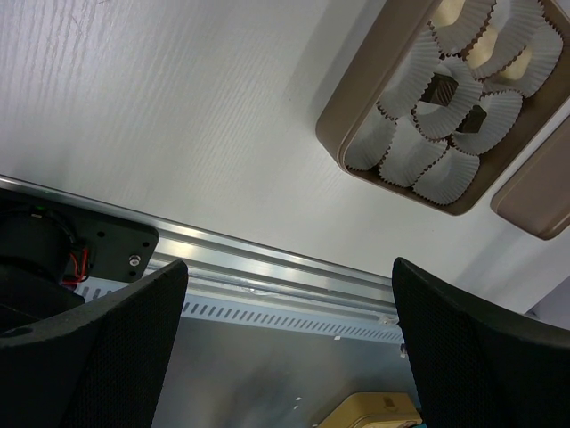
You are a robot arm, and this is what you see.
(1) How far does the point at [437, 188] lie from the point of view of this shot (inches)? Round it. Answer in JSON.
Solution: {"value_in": 15}
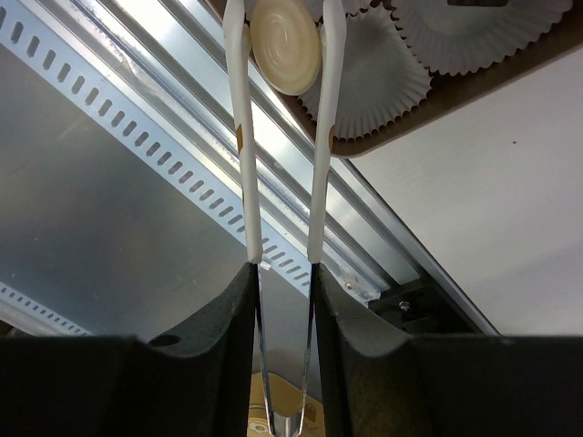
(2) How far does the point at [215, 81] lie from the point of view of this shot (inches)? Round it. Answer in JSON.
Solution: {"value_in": 9}
